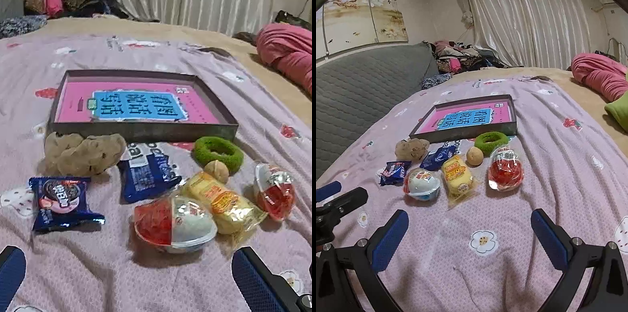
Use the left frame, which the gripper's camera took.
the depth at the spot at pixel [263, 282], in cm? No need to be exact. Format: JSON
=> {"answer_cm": 8}
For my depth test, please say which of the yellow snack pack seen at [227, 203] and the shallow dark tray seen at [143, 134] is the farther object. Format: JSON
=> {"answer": "shallow dark tray"}
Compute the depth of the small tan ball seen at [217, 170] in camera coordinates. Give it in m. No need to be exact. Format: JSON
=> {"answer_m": 0.30}
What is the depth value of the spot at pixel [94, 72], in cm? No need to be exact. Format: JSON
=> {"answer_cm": 52}
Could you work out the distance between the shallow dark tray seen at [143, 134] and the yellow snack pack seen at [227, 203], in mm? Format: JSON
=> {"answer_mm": 180}
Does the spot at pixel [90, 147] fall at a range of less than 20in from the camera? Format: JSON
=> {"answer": true}
